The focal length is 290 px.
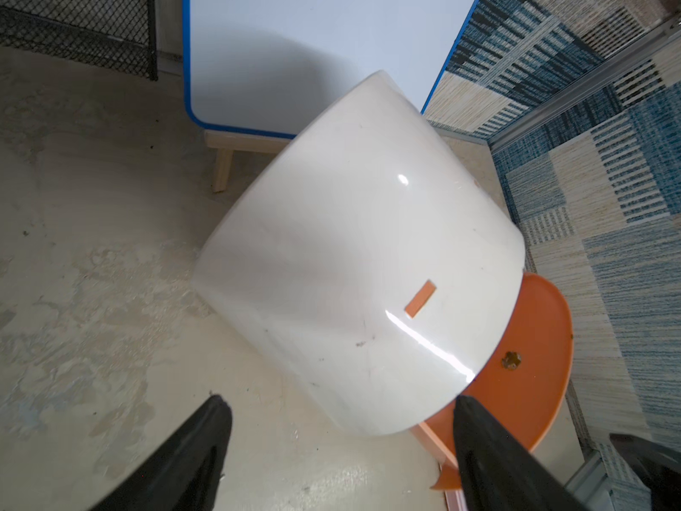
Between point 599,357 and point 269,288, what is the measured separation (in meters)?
0.78

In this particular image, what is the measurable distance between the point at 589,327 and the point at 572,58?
1.728 feet

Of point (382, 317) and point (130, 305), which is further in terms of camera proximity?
point (130, 305)

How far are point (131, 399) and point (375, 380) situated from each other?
0.807 feet

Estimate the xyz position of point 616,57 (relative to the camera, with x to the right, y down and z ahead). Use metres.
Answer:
(0.548, -0.367, 0.541)

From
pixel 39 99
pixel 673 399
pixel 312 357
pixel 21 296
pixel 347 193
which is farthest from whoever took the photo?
pixel 673 399

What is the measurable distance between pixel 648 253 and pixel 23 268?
92.4 centimetres

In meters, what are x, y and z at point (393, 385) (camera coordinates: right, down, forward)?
(0.032, 0.074, 0.174)

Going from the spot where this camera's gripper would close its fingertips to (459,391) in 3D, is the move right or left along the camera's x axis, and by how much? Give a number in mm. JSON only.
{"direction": "right", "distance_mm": 68}

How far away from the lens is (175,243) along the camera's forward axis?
32.6 cm

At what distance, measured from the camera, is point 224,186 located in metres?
0.36

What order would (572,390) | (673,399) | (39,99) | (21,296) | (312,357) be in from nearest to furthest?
(312,357), (21,296), (39,99), (673,399), (572,390)

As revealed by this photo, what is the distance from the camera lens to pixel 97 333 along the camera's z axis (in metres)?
0.28

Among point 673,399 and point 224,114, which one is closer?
point 224,114

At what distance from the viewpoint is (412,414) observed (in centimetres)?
17.6

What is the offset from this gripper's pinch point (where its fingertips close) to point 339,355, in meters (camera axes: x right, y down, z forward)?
(-0.003, 0.008, 0.077)

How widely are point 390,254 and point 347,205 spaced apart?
1.39 inches

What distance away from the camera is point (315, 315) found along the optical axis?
168 millimetres

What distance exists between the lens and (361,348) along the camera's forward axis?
169 millimetres

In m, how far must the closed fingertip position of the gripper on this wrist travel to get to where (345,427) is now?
0.14

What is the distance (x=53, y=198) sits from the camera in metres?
0.28

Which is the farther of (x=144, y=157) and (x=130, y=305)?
(x=144, y=157)

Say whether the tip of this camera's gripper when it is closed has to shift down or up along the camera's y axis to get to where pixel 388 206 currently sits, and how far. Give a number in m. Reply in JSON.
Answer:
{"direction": "up", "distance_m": 0.075}

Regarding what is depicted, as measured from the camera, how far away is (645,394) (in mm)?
552

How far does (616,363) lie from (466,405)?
75.4 centimetres

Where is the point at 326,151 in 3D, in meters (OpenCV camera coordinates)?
(-0.008, -0.053, 0.155)

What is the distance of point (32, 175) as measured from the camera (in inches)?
11.09
